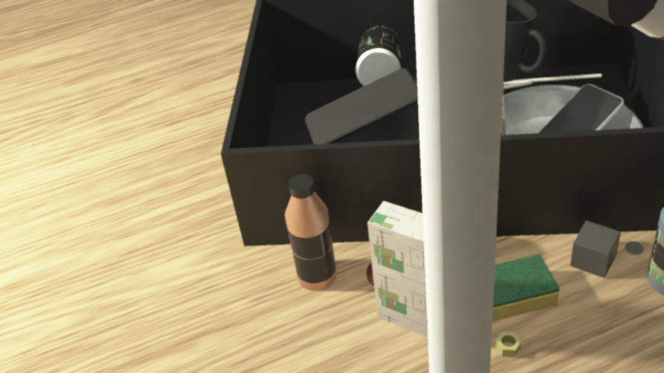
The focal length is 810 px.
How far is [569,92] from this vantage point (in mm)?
1254

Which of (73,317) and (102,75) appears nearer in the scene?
(73,317)

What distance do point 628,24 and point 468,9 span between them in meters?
0.235

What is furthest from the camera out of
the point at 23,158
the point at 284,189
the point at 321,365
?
the point at 23,158

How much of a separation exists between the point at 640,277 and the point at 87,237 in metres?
0.767

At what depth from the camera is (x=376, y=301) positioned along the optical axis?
99.5cm

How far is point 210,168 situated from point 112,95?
304mm

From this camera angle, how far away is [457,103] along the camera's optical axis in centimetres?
43.4

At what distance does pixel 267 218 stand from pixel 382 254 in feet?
0.741

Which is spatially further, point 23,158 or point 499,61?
point 23,158

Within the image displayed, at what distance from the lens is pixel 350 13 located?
1.320 metres

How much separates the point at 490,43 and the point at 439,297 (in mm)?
204

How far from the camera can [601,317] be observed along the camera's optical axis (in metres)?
0.982

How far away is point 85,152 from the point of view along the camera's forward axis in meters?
1.335

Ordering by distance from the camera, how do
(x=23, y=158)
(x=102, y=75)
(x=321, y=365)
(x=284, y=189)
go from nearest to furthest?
1. (x=321, y=365)
2. (x=284, y=189)
3. (x=23, y=158)
4. (x=102, y=75)

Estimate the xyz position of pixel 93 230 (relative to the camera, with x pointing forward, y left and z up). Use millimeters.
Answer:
(1193, 352, -65)

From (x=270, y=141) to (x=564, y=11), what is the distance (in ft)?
1.695

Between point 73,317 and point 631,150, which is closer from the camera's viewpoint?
point 631,150

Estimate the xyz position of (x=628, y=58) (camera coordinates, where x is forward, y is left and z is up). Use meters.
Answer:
(1.294, -0.474, 0.206)

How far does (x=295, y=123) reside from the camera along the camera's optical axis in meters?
1.330

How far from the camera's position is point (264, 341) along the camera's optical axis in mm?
1009

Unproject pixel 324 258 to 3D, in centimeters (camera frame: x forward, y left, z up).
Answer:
(102.7, 1.0, -9.2)

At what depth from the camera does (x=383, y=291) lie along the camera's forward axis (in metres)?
0.974
